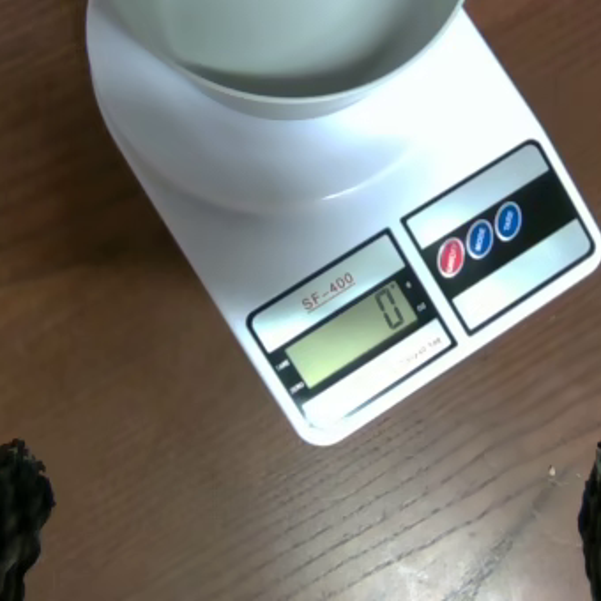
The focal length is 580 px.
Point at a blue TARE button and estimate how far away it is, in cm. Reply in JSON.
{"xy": [509, 218], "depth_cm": 23.6}
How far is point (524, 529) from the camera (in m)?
0.241
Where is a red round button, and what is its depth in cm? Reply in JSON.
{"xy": [449, 257], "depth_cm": 23.3}
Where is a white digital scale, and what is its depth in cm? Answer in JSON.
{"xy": [382, 228], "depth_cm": 22.9}
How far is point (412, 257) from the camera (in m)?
0.230
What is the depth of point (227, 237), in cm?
22.3
